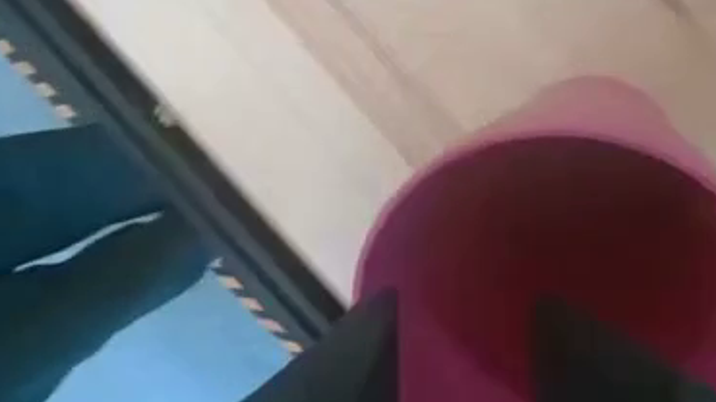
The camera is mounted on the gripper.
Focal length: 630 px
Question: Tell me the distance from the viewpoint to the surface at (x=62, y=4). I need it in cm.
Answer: Estimated at 29.3 centimetres.

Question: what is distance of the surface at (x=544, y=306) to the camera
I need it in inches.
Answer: I'd estimate 3.7 inches.

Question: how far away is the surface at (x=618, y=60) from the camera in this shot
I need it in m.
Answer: Maybe 0.213 metres.

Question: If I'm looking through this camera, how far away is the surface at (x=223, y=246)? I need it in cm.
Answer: 29.7 centimetres, roughly.

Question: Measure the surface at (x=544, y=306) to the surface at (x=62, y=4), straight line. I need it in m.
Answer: Close to 0.276 metres.

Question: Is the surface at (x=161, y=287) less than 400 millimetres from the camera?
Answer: No

